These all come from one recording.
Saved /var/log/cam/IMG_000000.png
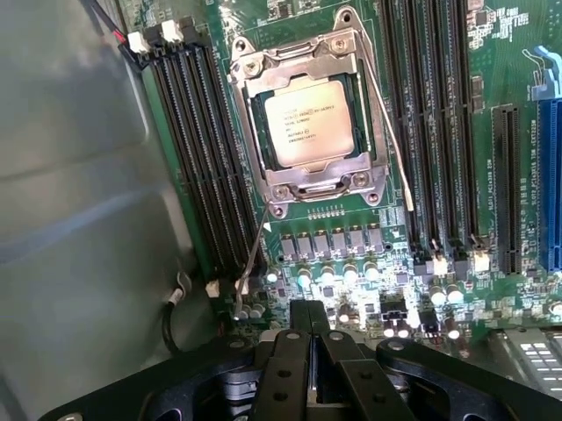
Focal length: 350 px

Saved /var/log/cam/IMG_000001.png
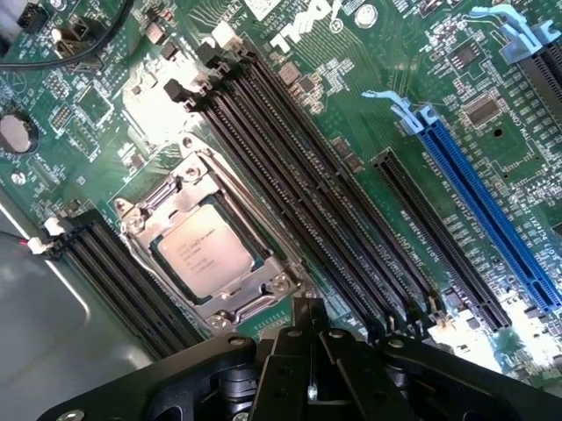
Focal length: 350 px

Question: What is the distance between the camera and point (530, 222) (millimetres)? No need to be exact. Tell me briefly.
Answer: Maybe 136 millimeters.

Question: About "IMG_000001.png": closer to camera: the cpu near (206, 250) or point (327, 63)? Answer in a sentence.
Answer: It looks like point (327, 63) is nearer.

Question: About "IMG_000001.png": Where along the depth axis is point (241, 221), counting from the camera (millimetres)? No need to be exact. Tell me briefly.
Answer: 163 millimeters, roughly.

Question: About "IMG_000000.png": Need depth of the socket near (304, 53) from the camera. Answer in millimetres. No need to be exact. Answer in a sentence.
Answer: The socket near (304, 53) sits about 176 millimeters away.

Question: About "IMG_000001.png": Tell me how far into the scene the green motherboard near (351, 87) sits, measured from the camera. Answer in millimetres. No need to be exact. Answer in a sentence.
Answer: The green motherboard near (351, 87) sits about 138 millimeters away.

